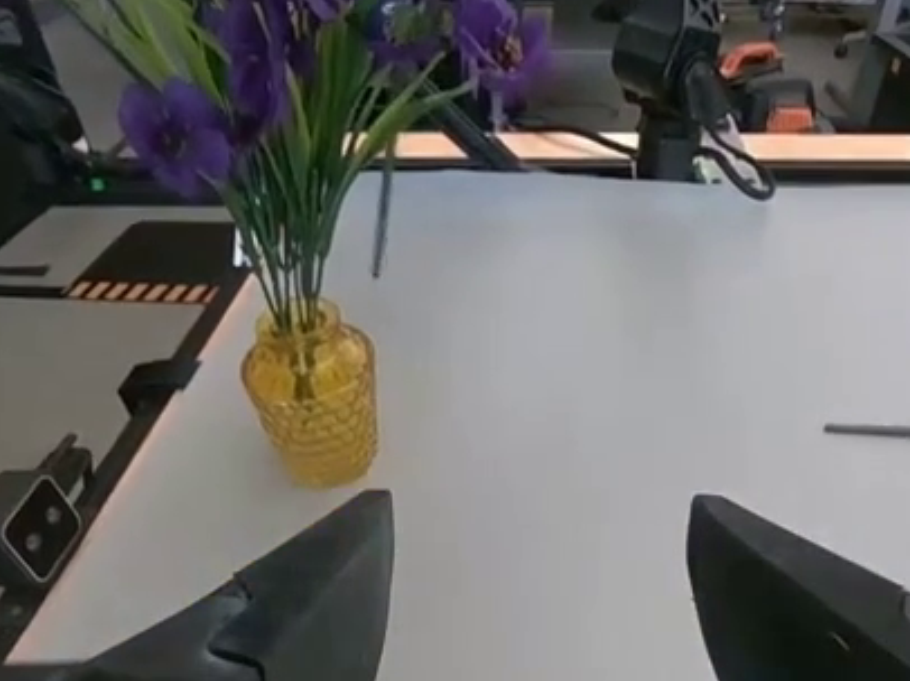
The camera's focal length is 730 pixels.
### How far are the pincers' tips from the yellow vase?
The yellow vase is 0.300 m away.

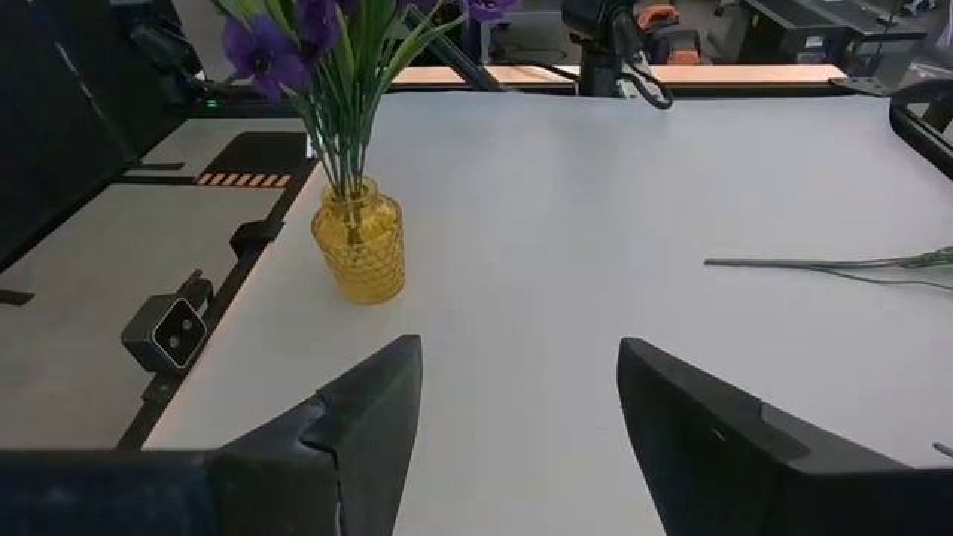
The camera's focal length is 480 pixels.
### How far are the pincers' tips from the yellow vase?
The yellow vase is 0.299 m away.

